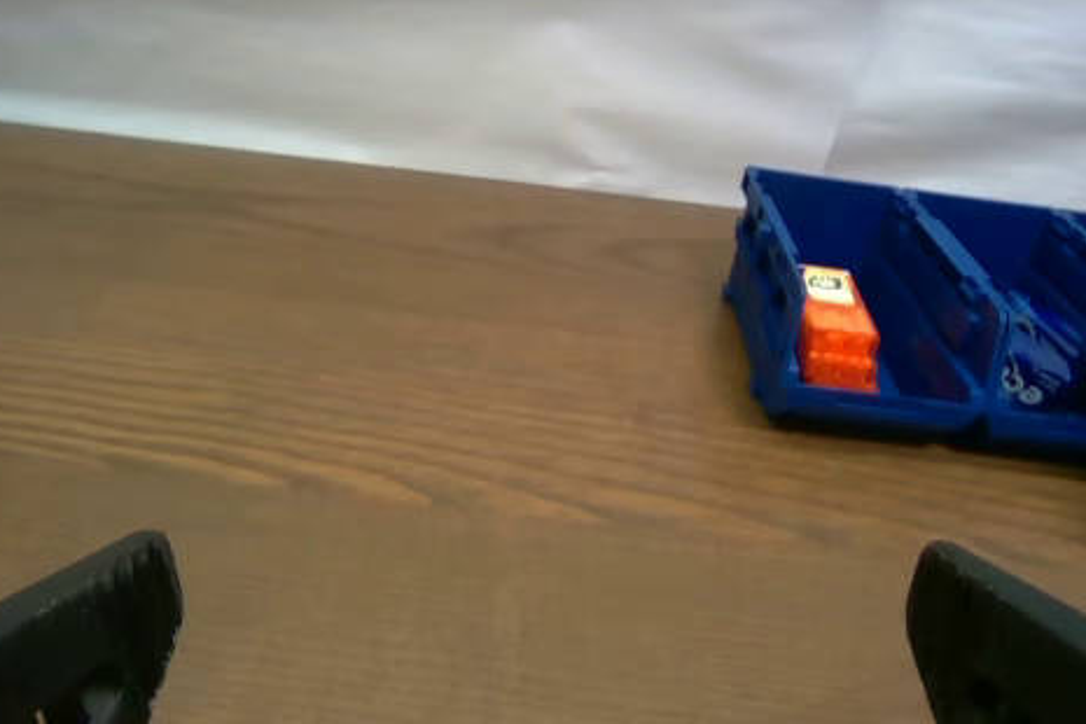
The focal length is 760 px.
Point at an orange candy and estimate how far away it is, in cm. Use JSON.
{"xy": [839, 328], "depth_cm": 39.4}
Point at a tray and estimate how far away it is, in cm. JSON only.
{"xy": [895, 419], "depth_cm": 37.1}
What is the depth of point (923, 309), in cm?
41.6
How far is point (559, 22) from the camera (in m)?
0.555
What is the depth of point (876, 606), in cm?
30.1
